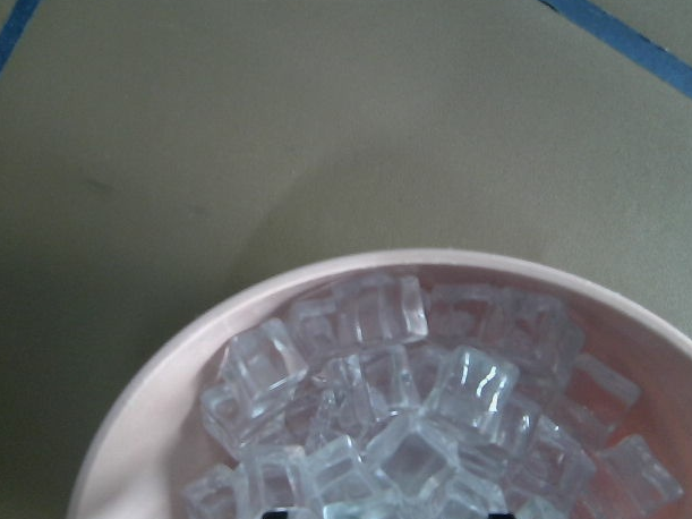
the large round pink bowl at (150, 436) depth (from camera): 16.7 cm
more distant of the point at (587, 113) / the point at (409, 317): The point at (587, 113)
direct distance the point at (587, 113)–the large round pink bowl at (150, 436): 20.4 cm
